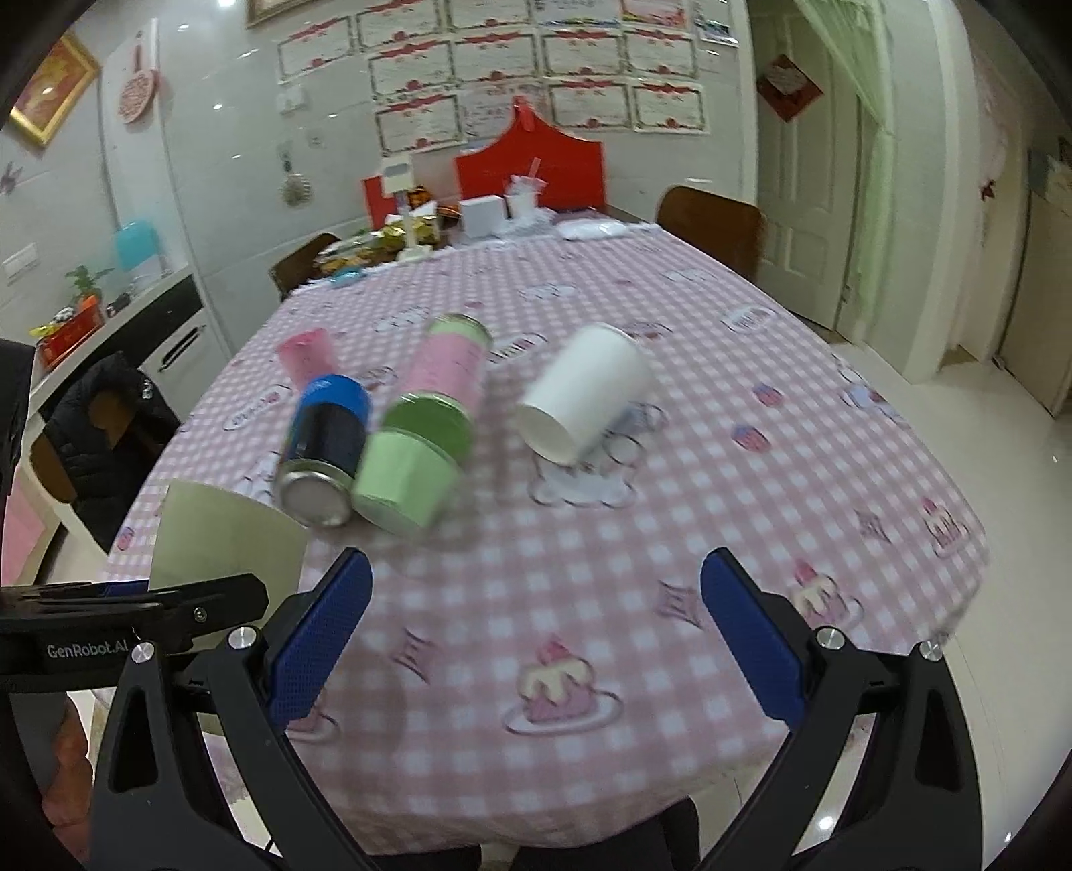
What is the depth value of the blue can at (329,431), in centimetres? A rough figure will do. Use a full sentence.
The blue can at (329,431) is at a depth of 26 centimetres.
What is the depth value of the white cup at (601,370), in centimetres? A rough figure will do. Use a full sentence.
The white cup at (601,370) is at a depth of 28 centimetres.
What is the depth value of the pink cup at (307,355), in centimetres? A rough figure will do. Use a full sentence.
The pink cup at (307,355) is at a depth of 37 centimetres.
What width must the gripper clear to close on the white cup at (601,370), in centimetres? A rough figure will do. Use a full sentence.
The estimated width of the white cup at (601,370) is 6 centimetres.
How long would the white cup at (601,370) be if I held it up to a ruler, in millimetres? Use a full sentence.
Along its longest axis, the white cup at (601,370) measures 107 millimetres.
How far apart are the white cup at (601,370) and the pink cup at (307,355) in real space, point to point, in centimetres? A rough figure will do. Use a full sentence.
From the white cup at (601,370) to the pink cup at (307,355) it is 29 centimetres.
